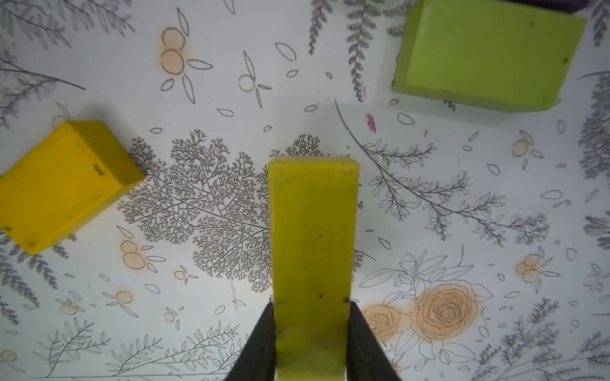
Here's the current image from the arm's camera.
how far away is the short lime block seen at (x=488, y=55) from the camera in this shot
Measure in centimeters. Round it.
About 8 cm
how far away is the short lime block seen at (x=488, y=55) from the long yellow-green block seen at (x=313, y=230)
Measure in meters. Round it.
About 0.09 m
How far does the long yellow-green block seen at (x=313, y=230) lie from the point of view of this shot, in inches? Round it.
About 3 in
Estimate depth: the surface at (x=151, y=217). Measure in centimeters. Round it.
About 11 cm
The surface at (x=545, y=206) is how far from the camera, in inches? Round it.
About 4 in
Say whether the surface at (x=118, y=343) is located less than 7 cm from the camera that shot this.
No
